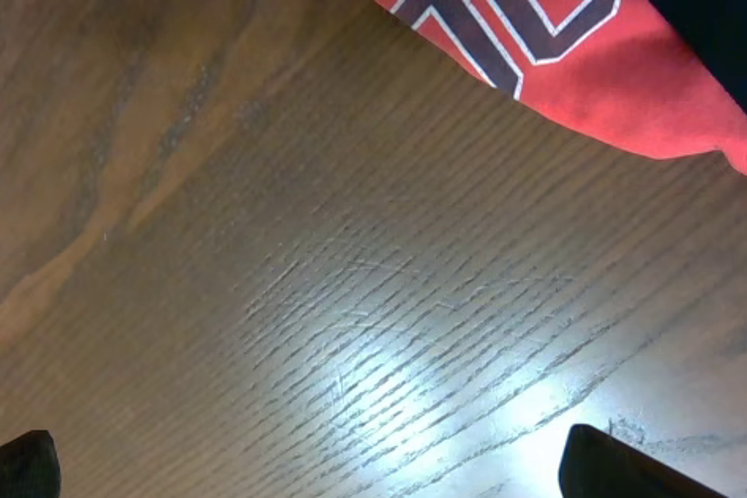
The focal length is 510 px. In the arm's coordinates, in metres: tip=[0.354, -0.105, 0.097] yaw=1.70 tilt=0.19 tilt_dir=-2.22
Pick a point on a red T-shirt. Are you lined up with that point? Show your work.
Red T-shirt: at (588, 57)
Spot straight below the gripper: (344, 290)
Gap right in the picture ≈ 0.072 m
Gap up in the picture ≈ 0.081 m
Picture right, in the arm's axes = (cos(yaw), sin(yaw)) = (cos(1.70), sin(1.70)) = (-0.129, 0.992)
Picture up, in the arm's axes = (-sin(yaw), cos(yaw)) = (-0.992, -0.129)
Move = gap right · picture right + gap up · picture up = 0.072 · (-0.129, 0.992) + 0.081 · (-0.992, -0.129) = (-0.090, 0.061) m
Target = tip + move = (0.354, -0.105) + (-0.090, 0.061) = (0.264, -0.044) m
Length of the move = √((-0.090)² + 0.061²) = 0.109 m
Lined up (within 0.02 m)? 0.109 ≥ 0.02, so no
